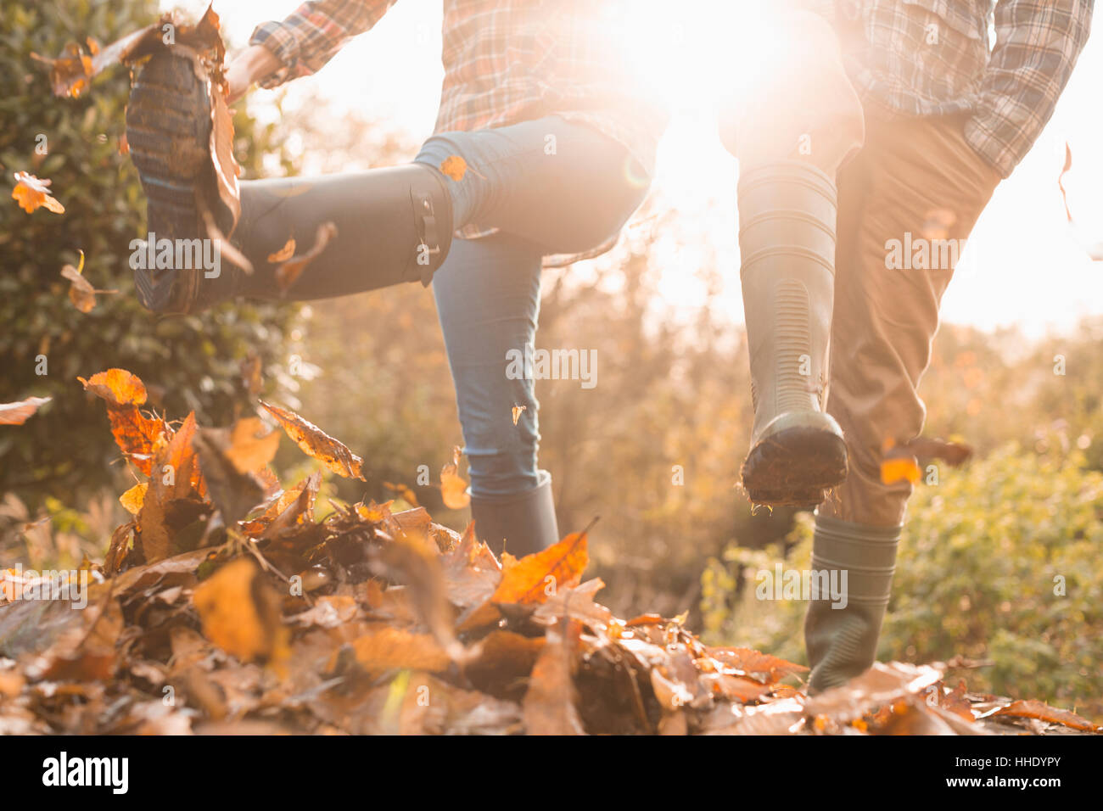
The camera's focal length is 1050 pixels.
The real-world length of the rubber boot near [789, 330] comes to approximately 35.2 centimeters.
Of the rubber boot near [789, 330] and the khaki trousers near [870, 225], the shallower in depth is the rubber boot.
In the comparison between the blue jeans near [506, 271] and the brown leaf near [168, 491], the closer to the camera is the brown leaf.
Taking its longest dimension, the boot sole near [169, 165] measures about 23.6 centimeters.
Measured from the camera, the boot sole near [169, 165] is 95.3 centimeters away.
